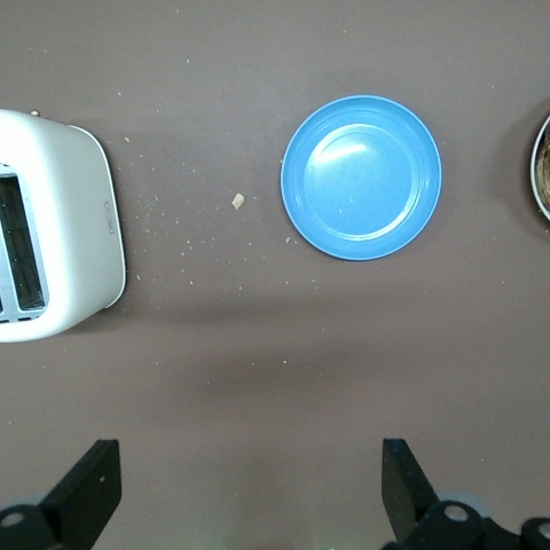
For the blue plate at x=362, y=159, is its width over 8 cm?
yes
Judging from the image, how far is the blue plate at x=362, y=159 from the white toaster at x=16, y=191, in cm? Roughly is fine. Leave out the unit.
39
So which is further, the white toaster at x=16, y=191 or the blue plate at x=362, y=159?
blue plate
